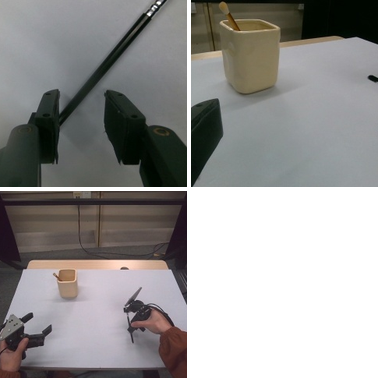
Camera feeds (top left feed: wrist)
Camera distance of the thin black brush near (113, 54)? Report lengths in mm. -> That's 107 millimetres.
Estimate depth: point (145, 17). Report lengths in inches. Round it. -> Depth: 4 inches.
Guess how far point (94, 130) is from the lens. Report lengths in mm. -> The depth is 120 millimetres.
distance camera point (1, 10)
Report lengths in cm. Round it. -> About 10 centimetres from the camera.
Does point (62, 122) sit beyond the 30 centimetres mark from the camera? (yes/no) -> no
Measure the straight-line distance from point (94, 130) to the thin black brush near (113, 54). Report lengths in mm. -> Approximately 53 millimetres.
